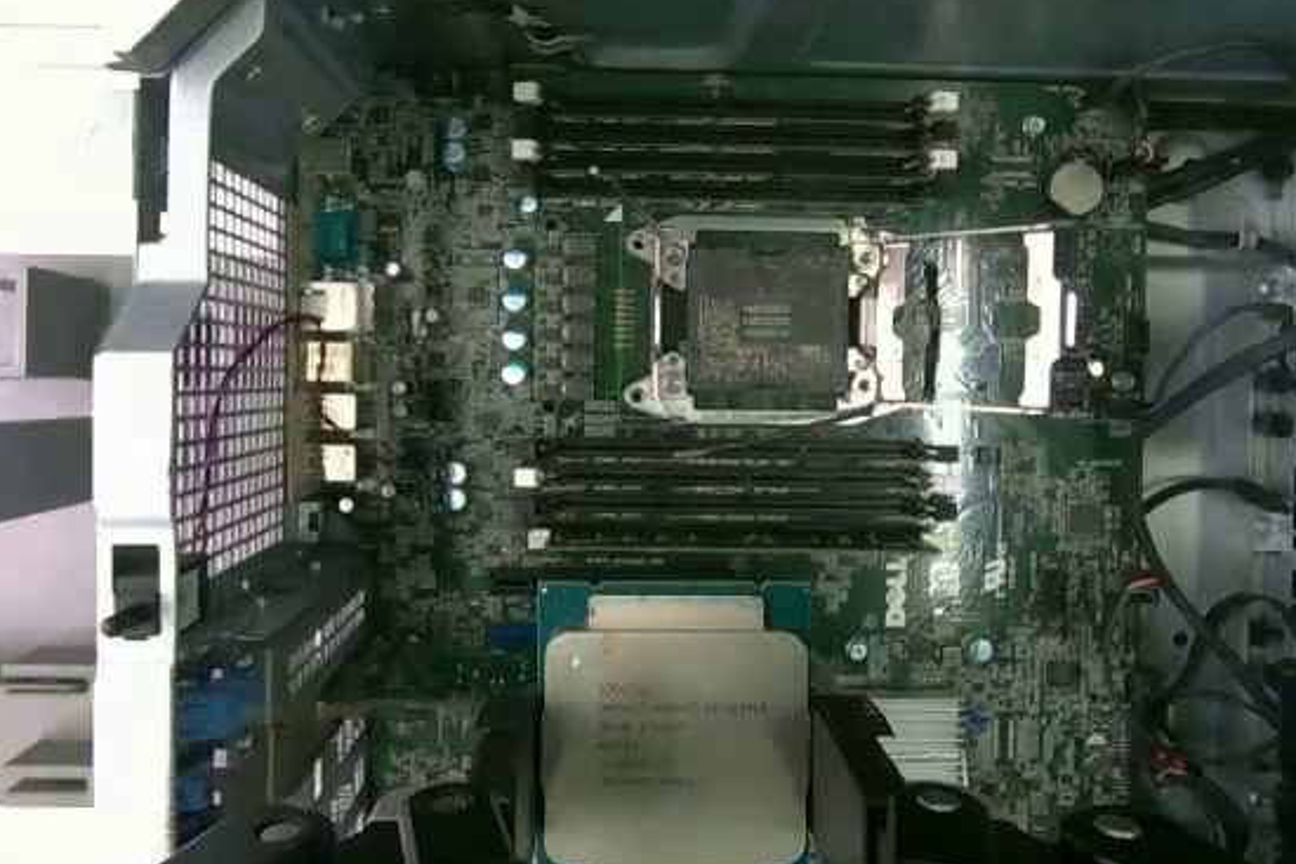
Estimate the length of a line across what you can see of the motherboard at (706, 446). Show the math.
Actual size ≈ 29.8 cm
Edge pixels: (315, 434), (1122, 460)
Size in the image = √((1122 - 315)² + (460 - 434)²) = 807 px
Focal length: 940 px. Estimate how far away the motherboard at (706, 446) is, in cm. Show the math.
Depth = focal length · actual size / size in the image = 940 · 29.8 / 807 = 34.7 cm
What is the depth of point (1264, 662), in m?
0.368
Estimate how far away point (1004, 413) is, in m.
0.346
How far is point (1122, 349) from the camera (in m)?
0.350
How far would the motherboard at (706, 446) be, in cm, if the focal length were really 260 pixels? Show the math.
Depth = focal length · actual size / size in the image = 260 · 29.8 / 807 = 9.6 cm
